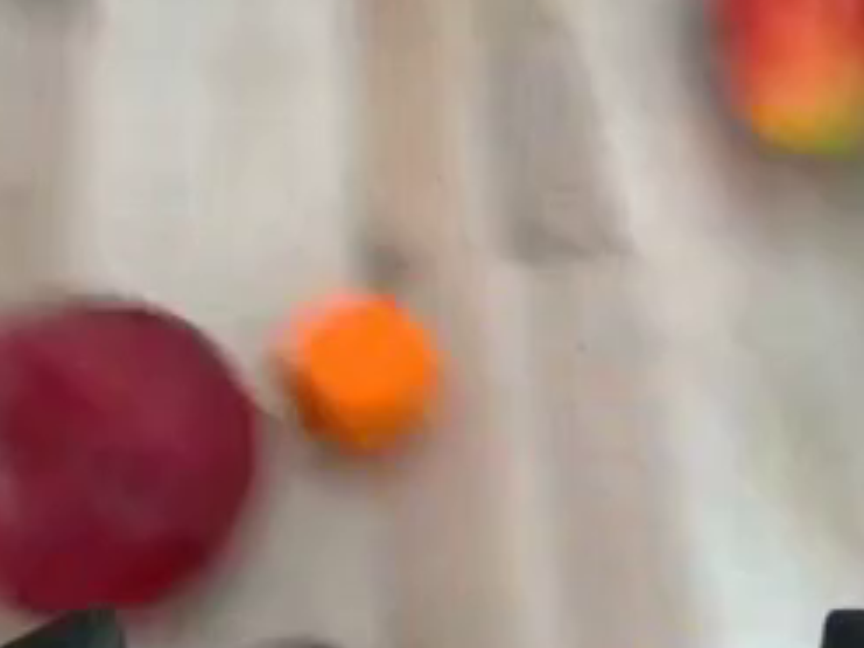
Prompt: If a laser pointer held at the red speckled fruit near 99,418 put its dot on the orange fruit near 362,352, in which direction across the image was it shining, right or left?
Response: right

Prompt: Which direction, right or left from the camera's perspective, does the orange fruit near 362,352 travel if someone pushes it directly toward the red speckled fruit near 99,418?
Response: left

